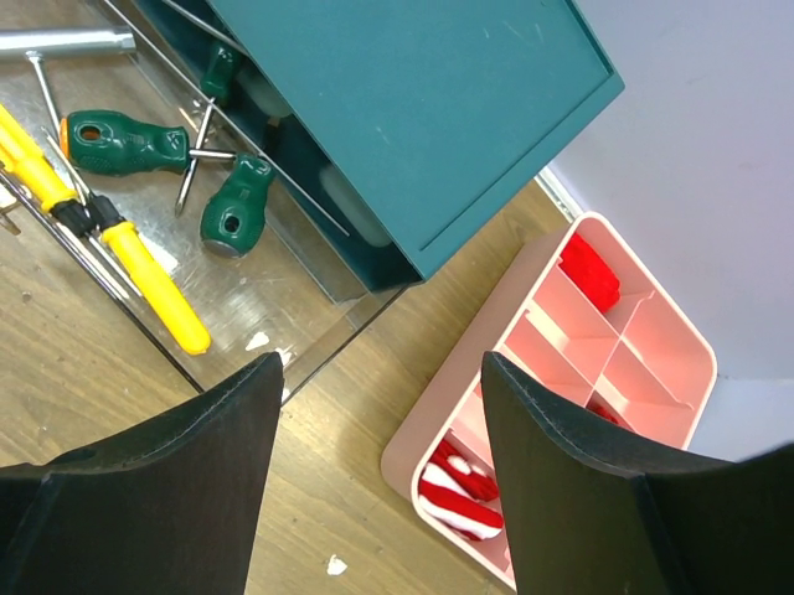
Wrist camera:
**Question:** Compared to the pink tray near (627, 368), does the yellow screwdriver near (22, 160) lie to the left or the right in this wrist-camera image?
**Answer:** Left.

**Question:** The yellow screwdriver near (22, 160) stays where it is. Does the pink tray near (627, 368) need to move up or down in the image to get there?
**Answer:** Up.

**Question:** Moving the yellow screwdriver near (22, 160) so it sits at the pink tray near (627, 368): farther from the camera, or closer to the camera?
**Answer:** Farther.

